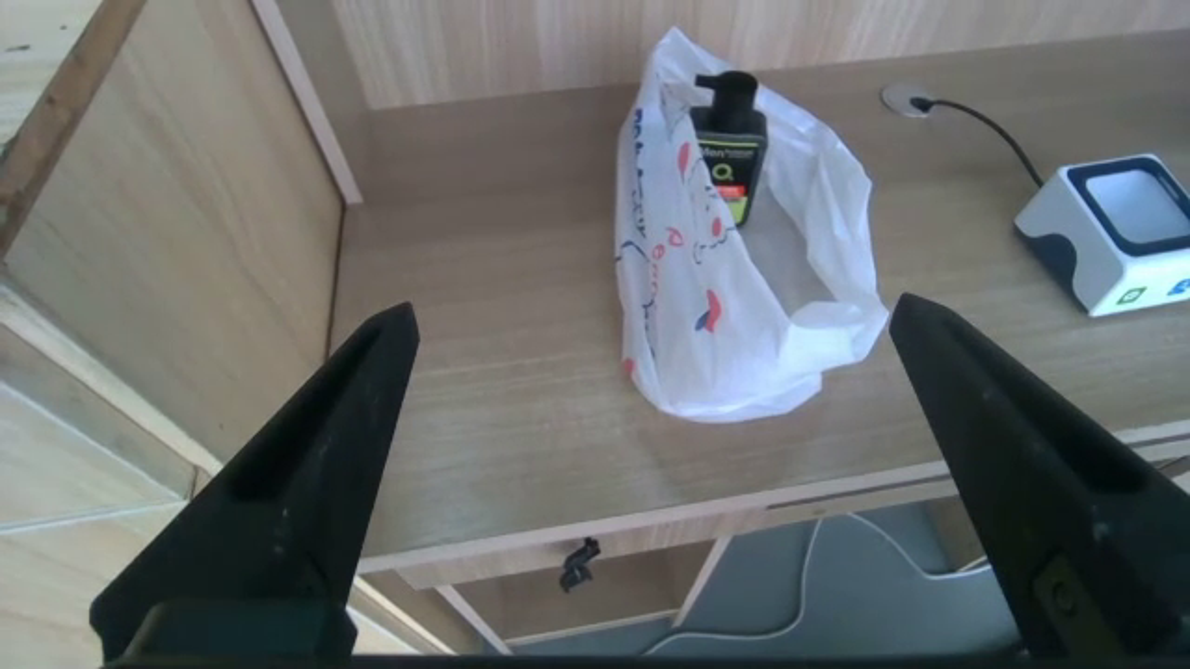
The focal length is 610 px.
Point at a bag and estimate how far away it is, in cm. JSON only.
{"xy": [750, 298], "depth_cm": 32.6}
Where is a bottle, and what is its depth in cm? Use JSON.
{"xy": [729, 123], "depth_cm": 44.5}
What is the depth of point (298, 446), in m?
0.09
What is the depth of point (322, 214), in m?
0.50
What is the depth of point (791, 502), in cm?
41.2
